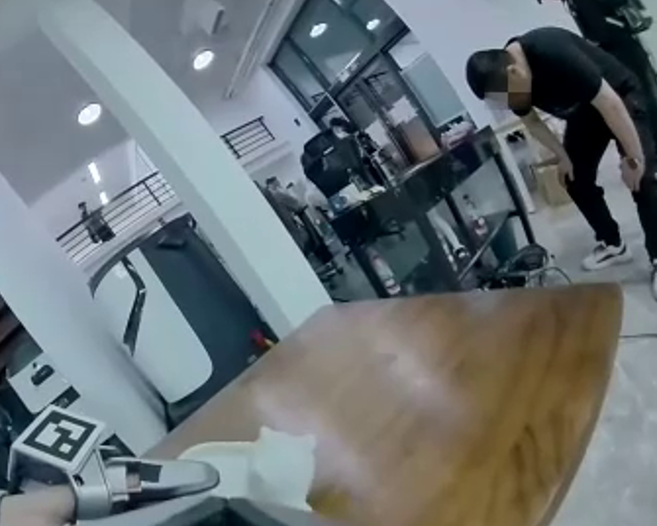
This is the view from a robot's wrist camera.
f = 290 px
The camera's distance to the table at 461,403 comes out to 10 inches.
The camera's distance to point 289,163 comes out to 278 inches.
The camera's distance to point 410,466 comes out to 9 inches.
